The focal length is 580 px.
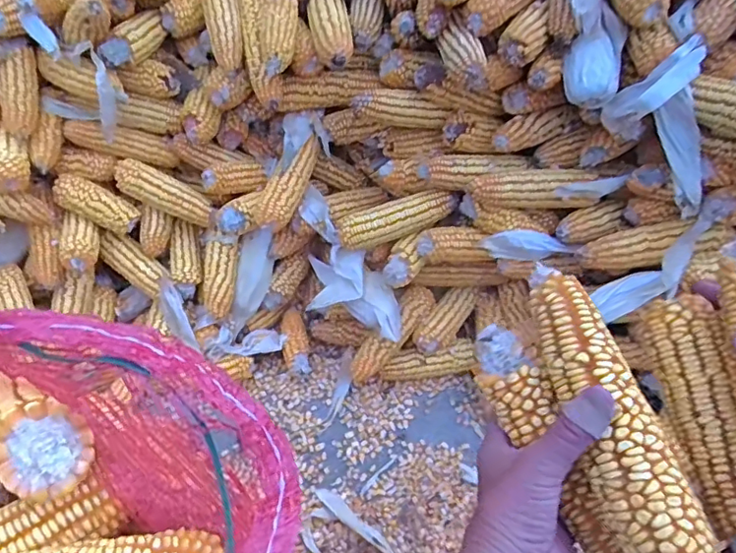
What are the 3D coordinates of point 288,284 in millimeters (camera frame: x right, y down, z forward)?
(-123, 13, 877)

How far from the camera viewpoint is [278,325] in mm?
884

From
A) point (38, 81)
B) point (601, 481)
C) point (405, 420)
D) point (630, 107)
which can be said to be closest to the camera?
point (601, 481)

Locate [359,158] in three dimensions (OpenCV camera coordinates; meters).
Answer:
(-0.014, -0.171, 0.852)

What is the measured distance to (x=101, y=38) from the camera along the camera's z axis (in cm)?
66.9

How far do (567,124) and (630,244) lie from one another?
0.17 metres

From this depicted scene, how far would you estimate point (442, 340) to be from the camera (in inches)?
32.85

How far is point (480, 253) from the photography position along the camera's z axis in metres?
0.78

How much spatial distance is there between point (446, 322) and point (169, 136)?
1.535 feet

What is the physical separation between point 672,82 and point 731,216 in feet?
0.56

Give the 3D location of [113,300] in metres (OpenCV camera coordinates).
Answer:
(-0.391, 0.037, 0.858)

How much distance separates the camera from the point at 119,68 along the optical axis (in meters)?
0.72

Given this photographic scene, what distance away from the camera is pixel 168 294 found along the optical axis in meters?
0.81

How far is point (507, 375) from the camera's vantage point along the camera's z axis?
14.95 inches

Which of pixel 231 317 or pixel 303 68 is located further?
pixel 231 317

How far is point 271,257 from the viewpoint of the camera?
847mm

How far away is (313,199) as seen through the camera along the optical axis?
82.0 cm

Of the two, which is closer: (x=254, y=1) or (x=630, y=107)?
(x=630, y=107)

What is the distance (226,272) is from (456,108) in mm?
383

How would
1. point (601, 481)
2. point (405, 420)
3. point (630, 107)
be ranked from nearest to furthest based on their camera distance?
point (601, 481) < point (630, 107) < point (405, 420)

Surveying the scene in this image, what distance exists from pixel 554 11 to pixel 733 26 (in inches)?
6.67

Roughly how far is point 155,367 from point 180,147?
589 millimetres

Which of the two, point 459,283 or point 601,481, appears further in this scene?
point 459,283
